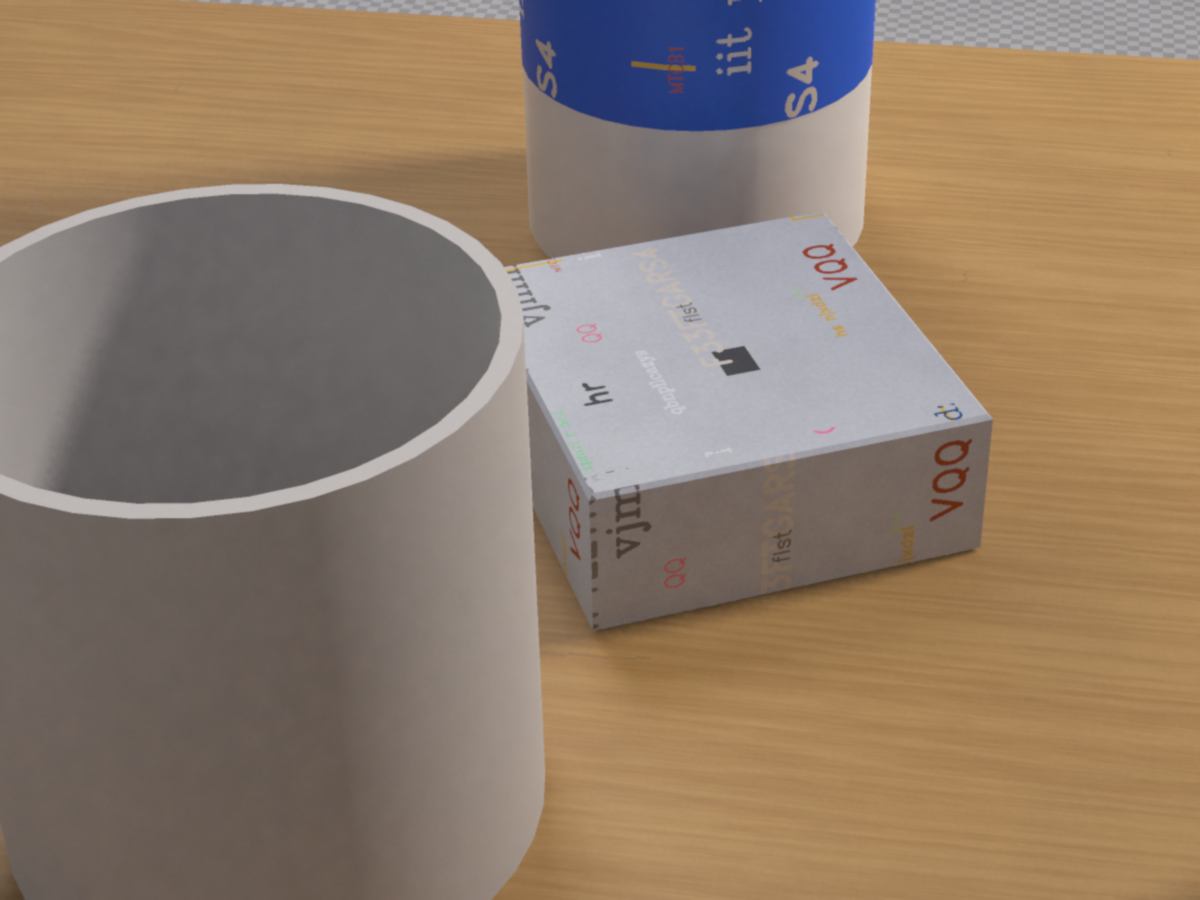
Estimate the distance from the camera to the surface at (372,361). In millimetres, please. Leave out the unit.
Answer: 351
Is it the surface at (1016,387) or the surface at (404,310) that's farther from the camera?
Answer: surface at (1016,387)
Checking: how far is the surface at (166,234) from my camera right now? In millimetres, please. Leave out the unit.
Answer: 339
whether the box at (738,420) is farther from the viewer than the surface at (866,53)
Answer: no
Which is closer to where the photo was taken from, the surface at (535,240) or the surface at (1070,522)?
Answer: surface at (1070,522)
